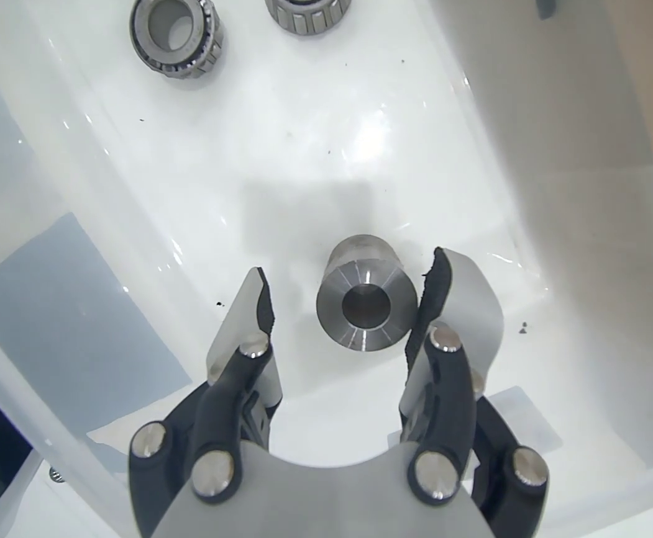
Along the camera's viewing axis, the metal sleeve near (366, 303) is 105 mm out.
The depth of pixel (149, 58) is 126 mm.
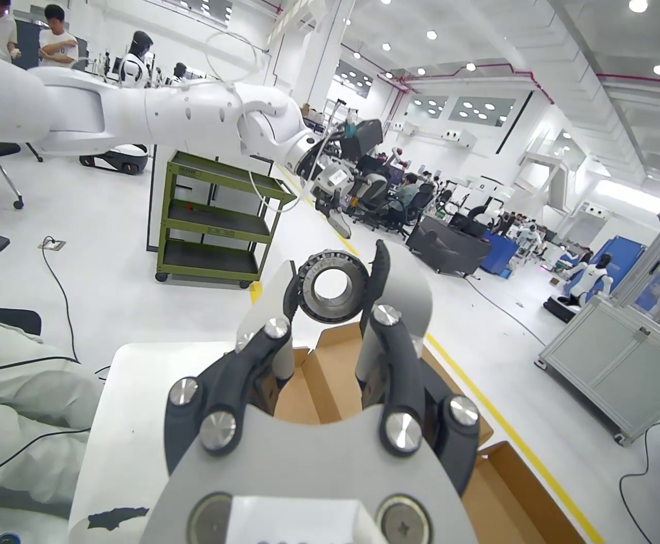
Along the camera's viewing axis, pixel (93, 202) is 2050 mm out.
The depth of pixel (422, 165) is 5972 mm.
